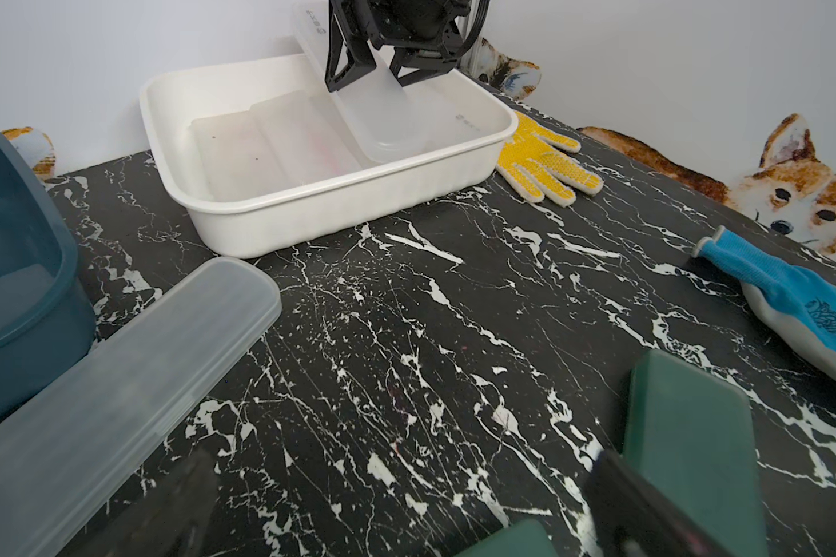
- the white storage box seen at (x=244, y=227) less than 10 centimetres from the end effector fingertips
(Y/N)
- N
- how far do I still have to push forward to be even with the yellow glove
- Around 41.3 centimetres
- does the gripper need to shift right to line up with the yellow glove
(Y/N)
- Y
